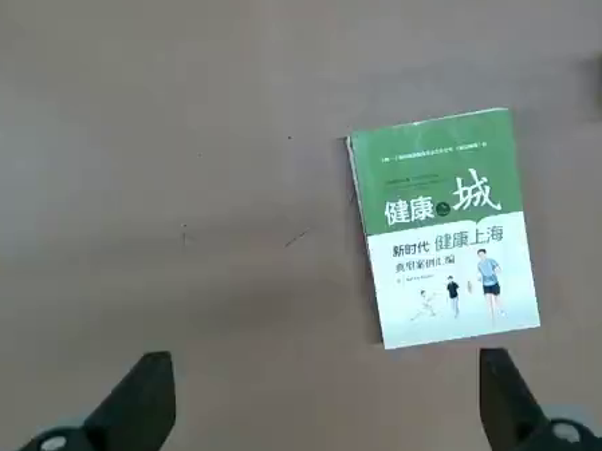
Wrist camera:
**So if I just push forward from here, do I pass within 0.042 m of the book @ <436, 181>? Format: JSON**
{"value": false}

